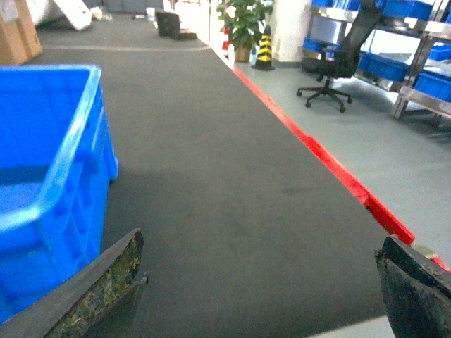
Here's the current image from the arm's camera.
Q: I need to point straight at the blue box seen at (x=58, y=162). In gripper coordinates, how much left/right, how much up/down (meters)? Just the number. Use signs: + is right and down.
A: (-0.147, 0.034)
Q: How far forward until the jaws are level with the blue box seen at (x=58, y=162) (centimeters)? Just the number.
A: 12.2
